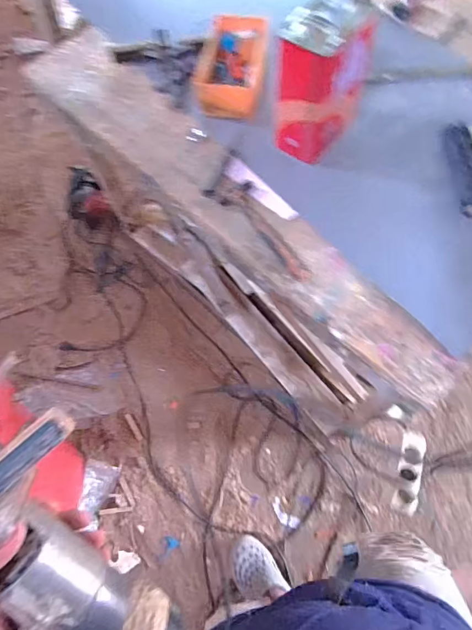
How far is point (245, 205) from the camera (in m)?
0.812
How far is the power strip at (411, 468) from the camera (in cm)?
88.6
